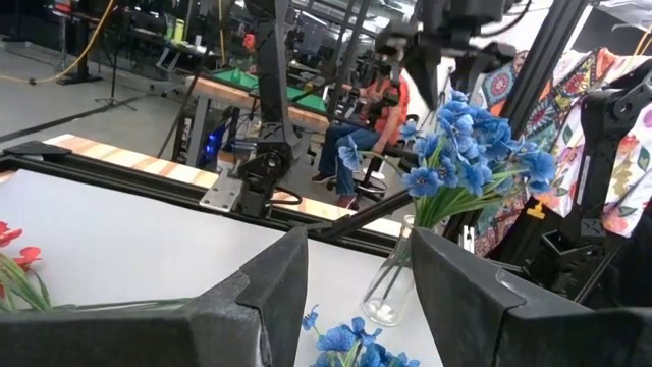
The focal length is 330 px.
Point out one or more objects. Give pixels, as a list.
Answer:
- clear vase [388, 289]

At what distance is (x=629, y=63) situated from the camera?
6.685ft

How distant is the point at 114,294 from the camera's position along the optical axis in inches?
13.61

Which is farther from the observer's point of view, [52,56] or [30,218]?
[52,56]

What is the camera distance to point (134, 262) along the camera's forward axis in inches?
15.54

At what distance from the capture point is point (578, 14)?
0.475m

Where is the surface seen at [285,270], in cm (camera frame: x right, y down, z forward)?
(-1.0, 1.9, 7.5)

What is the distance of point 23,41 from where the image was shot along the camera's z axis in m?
3.990

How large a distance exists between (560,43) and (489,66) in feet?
0.568

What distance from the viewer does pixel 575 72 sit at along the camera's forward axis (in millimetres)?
2353

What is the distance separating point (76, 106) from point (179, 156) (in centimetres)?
150.7

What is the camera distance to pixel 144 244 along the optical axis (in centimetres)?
42.7

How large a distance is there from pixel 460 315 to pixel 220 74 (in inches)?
87.17

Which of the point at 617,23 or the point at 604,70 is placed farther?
the point at 617,23

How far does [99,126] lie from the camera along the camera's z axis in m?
2.846

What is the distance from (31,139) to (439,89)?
297.6 centimetres

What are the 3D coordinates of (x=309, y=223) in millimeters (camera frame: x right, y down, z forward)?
(-37, 68, 606)

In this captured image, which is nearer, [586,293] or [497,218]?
[586,293]
